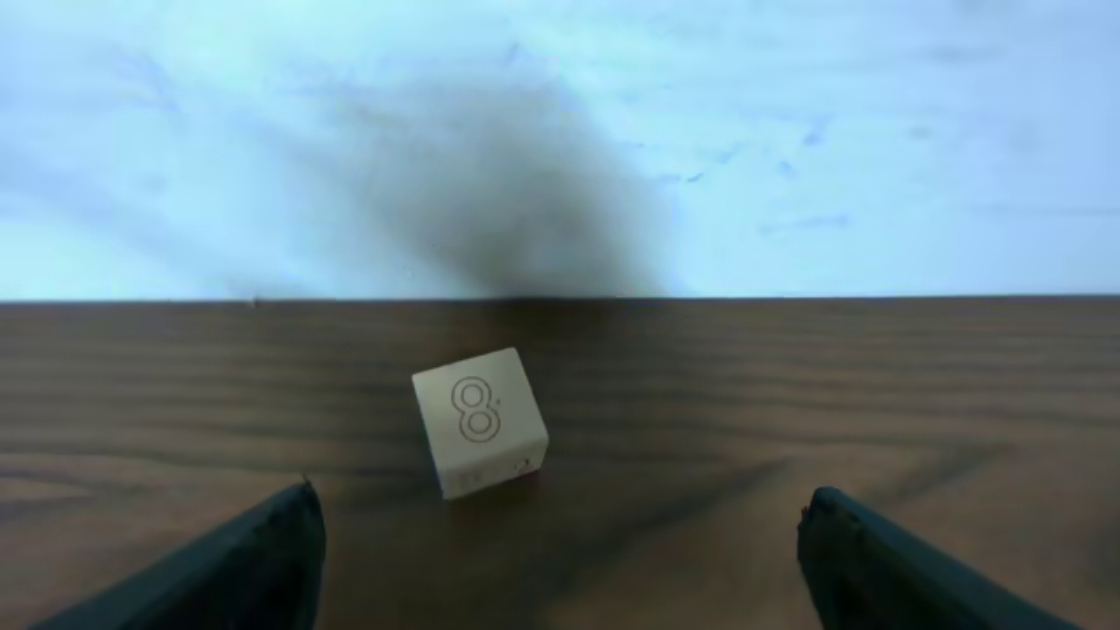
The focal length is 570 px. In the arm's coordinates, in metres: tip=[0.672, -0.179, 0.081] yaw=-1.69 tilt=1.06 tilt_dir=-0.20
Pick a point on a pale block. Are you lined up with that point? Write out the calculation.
Pale block: at (487, 436)
Going straight down, the gripper lands at: (519, 591)
Error right in the picture ~ -0.013 m
Error up in the picture ~ 0.033 m
Picture right, in the arm's axes = (cos(yaw), sin(yaw)) = (cos(-1.69), sin(-1.69)) = (-0.119, -0.993)
Picture up, in the arm's axes = (-sin(yaw), cos(yaw)) = (0.993, -0.119)
Move = error right * picture right + error up * picture up = -0.013 * (-0.119, -0.993) + 0.033 * (0.993, -0.119) = (0.034, 0.009) m
Goal = tip + move = (0.672, -0.179) + (0.034, 0.009) = (0.706, -0.170) m
Distance to move = sqrt(0.034**2 + 0.009**2) = 0.035 m
Lined up (within 0.02 m)? 0.035 >= 0.02, so no
